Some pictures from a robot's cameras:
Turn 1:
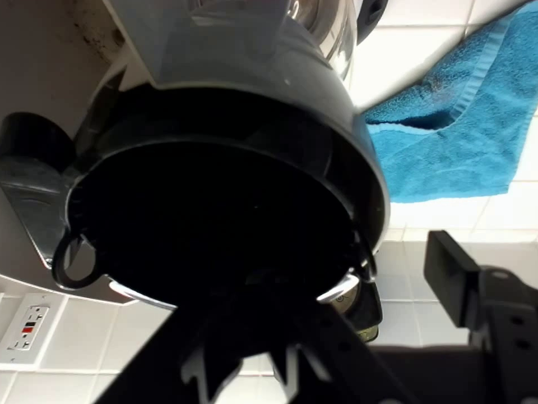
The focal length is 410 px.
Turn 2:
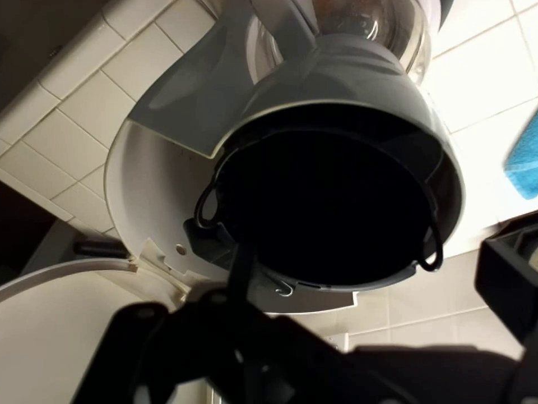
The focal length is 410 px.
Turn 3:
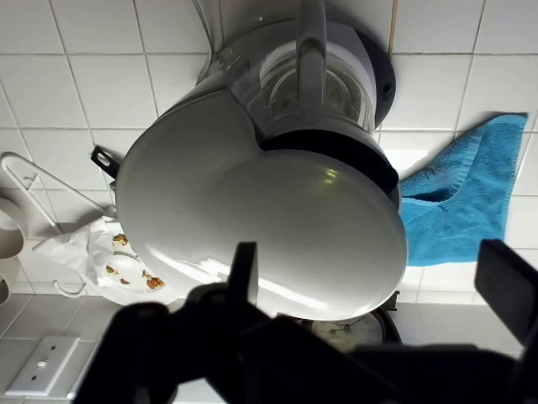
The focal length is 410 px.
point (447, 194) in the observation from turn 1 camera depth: 22.8 inches
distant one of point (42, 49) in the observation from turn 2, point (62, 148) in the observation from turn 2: point (42, 49) in the observation from turn 2
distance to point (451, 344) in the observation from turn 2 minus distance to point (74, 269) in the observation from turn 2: 13.3 inches
